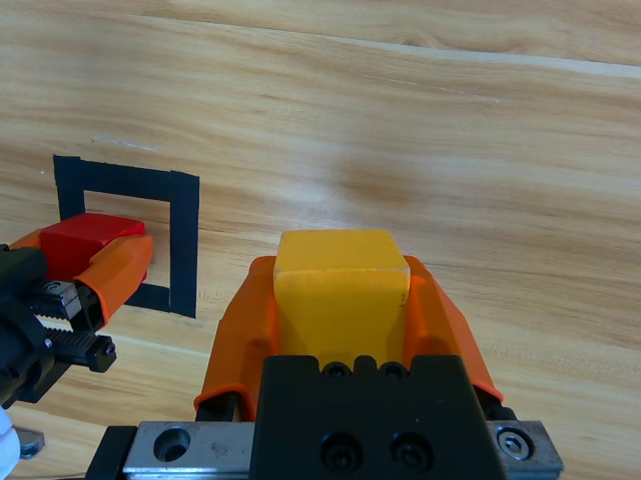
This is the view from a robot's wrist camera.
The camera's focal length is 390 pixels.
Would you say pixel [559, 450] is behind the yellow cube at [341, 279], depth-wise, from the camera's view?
Yes
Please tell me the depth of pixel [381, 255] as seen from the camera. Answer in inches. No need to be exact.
About 5 inches
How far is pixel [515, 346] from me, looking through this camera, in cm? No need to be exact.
About 25 centimetres
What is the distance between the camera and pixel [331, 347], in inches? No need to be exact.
About 5 inches
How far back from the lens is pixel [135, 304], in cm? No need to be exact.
About 28 centimetres
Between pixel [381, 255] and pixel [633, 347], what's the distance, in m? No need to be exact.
About 0.22 metres
